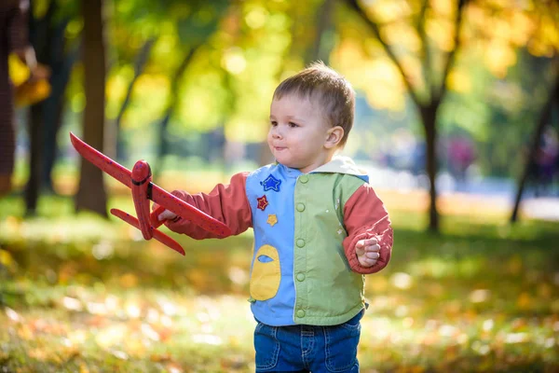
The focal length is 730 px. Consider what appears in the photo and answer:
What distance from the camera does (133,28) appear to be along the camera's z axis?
43.5 ft

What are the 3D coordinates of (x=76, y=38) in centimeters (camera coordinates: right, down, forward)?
(-468, -341, 1677)

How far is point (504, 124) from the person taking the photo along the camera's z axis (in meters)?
32.7

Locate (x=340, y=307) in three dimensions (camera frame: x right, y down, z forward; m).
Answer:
(0.25, 0.49, 2.94)

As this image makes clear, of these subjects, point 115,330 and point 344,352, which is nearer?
point 344,352

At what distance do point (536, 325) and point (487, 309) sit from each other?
89cm

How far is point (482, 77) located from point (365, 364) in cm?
2936

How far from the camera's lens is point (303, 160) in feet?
9.92

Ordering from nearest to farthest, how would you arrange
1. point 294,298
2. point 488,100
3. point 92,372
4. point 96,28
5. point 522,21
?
point 294,298 < point 92,372 < point 96,28 < point 522,21 < point 488,100

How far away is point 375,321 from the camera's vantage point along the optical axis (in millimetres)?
6355

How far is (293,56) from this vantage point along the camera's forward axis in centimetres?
1883

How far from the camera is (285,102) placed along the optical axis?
2.97 metres

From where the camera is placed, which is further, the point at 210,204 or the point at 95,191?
the point at 95,191

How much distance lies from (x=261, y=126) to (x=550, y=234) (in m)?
22.7

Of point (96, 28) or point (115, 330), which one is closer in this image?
point (115, 330)

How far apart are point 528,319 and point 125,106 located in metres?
17.1

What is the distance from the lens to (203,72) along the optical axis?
65.8ft

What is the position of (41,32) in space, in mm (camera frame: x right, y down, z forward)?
(-4346, -2815, 13266)

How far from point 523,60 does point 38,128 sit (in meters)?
24.3

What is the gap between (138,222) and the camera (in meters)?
2.82

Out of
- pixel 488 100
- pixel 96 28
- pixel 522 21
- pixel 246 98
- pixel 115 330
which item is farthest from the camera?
pixel 488 100

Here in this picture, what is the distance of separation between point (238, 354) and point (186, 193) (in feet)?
7.12

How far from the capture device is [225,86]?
19375 mm
